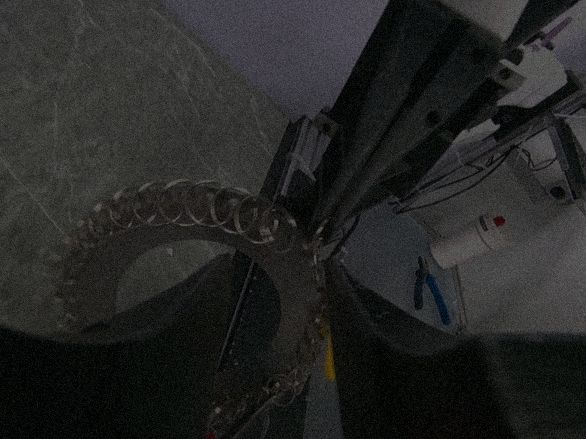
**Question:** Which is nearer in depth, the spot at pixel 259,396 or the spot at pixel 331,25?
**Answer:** Between the spot at pixel 259,396 and the spot at pixel 331,25, the one more in the foreground is the spot at pixel 259,396.

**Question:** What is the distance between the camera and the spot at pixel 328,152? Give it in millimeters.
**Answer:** The spot at pixel 328,152 appears at a camera distance of 220 mm.

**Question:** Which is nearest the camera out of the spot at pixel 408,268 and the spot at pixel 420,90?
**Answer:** Measured from the camera, the closer of the spot at pixel 408,268 and the spot at pixel 420,90 is the spot at pixel 420,90.

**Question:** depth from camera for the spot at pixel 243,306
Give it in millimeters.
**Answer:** In this image, the depth of the spot at pixel 243,306 is roughly 430 mm.

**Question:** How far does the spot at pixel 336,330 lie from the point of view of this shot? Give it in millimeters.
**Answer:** The spot at pixel 336,330 appears at a camera distance of 115 mm.

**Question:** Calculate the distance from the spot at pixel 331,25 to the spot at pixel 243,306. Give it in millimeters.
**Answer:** The spot at pixel 243,306 lies at a distance from the spot at pixel 331,25 of about 525 mm.

